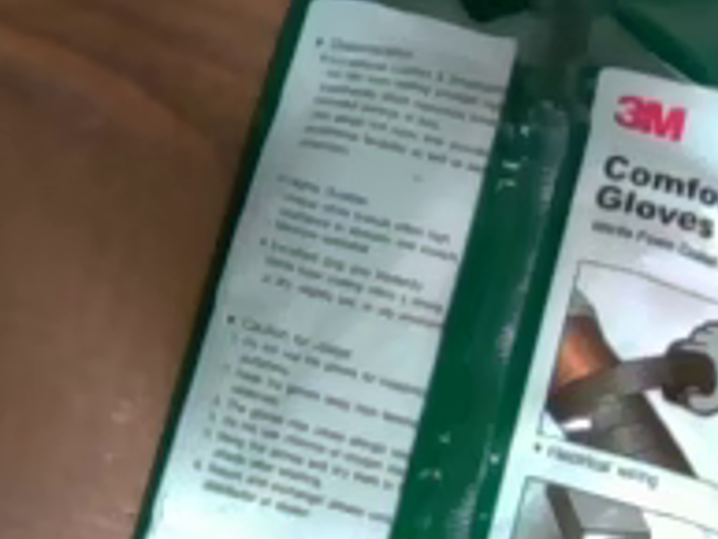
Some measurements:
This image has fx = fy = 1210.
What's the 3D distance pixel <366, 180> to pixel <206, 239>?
roughly 40mm
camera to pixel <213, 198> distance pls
roughly 280mm
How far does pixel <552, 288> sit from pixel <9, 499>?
roughly 126mm
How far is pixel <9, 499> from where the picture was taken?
roughly 262mm
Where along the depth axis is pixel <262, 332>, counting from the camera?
roughly 264mm
